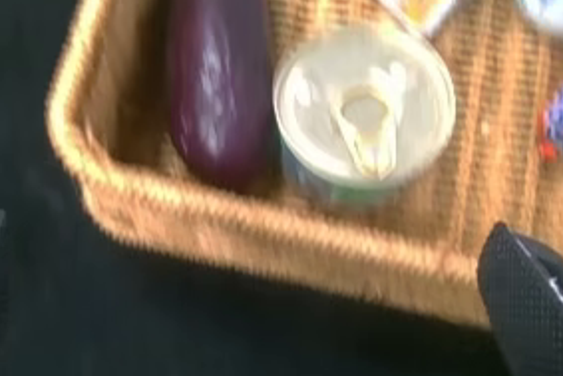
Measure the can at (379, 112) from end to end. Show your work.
Real size ≈ 6.5 cm
Edges: (279, 127), (454, 101)
Size in the image = √((454 − 279)² + (127 − 101)²) = 177 px
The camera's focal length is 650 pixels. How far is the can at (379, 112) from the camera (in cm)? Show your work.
Depth = focal length × real size / size in the image = 650 × 6.5 / 177 = 23.9 cm
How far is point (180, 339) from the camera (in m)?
0.265
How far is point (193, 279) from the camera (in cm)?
27.0
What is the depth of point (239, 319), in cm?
26.7
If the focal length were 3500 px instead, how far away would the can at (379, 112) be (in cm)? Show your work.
Depth = focal length × real size / size in the image = 3500 × 6.5 / 177 = 128.5 cm
